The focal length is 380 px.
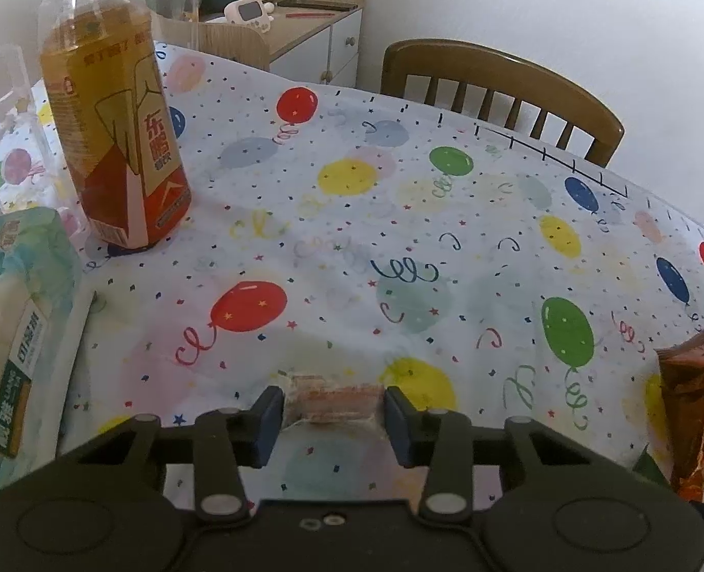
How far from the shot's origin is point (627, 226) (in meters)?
0.293

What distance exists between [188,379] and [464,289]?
15.5 cm

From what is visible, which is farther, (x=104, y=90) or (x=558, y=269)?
(x=558, y=269)

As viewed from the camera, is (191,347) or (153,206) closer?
(191,347)

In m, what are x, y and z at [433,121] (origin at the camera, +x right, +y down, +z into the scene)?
(0.081, -0.161, 0.344)

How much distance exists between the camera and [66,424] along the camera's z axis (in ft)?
0.426

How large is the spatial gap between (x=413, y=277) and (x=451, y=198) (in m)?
0.091

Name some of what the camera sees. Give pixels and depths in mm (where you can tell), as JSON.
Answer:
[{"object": "wooden chair", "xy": [502, 90], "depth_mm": 562}, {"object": "small clear-wrapped snack", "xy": [336, 400]}, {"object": "tissue pack", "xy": [0, 335]}, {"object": "amber drink bottle", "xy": [118, 126], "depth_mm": 150}]

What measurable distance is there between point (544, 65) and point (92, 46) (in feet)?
3.245

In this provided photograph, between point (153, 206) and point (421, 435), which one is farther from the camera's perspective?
point (153, 206)

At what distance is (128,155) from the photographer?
0.164 m

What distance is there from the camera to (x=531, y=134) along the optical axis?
61.6 cm

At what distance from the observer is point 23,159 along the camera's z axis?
0.152 metres

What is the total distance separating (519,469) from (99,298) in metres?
0.208

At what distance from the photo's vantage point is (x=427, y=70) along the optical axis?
0.552 m

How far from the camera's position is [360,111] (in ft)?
1.102

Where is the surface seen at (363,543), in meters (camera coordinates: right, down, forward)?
(0.002, 0.041, 0.051)

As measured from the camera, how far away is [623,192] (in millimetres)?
331
